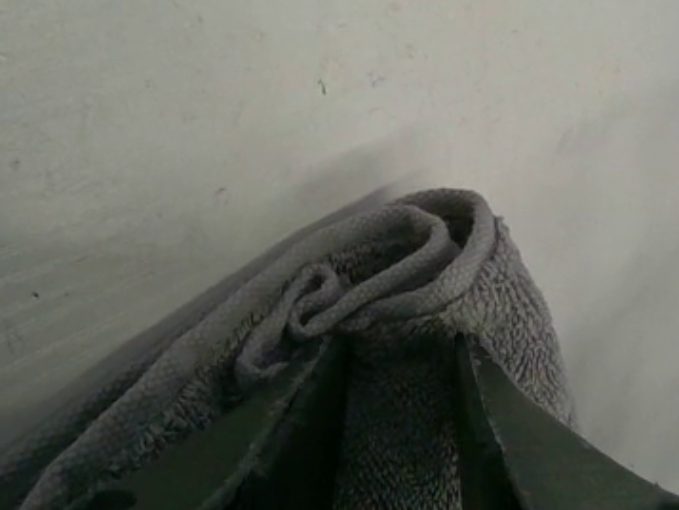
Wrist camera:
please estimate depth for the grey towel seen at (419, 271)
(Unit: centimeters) 15 centimeters.
